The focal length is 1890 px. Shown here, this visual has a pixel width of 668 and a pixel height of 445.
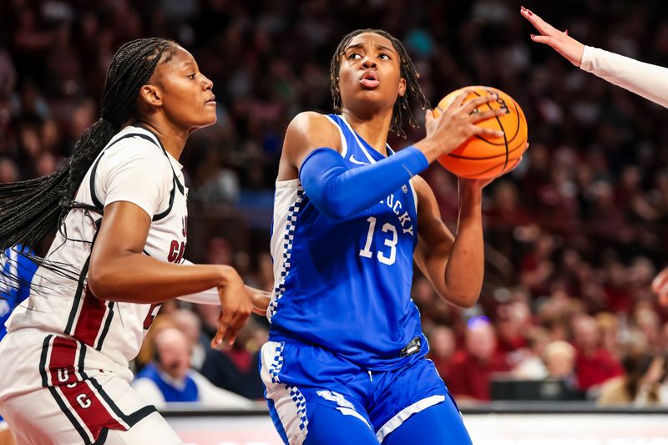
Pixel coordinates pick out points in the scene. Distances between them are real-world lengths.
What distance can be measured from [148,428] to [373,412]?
39.9 inches

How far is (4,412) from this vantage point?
235 inches

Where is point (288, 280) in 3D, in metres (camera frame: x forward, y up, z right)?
(6.68, -0.21, -0.16)

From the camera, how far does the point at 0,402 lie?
5910 mm

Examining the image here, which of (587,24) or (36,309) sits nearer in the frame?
(36,309)

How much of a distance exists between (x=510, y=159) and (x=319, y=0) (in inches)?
856

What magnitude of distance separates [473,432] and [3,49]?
37.5 feet

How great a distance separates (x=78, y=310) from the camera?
234 inches

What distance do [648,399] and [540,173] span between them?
12318mm

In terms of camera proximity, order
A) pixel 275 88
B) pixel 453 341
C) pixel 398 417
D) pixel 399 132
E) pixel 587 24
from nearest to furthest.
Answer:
1. pixel 398 417
2. pixel 399 132
3. pixel 453 341
4. pixel 275 88
5. pixel 587 24

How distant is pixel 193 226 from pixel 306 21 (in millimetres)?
8944

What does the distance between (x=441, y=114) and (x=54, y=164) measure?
1165 centimetres

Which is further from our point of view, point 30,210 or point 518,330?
point 518,330

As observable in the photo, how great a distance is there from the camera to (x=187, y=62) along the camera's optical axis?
6.66 m

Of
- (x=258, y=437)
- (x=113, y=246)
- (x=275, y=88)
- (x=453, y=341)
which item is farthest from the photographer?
(x=275, y=88)

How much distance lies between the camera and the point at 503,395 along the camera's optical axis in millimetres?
14000

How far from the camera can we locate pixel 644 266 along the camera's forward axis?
2539cm

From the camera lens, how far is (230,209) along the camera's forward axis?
2017 cm

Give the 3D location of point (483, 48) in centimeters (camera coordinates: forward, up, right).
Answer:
(3139, 291, 250)

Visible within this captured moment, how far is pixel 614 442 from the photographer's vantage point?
11.4 m

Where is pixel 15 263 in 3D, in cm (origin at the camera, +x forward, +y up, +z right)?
(634, -14, -107)

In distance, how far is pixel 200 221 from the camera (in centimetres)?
1959
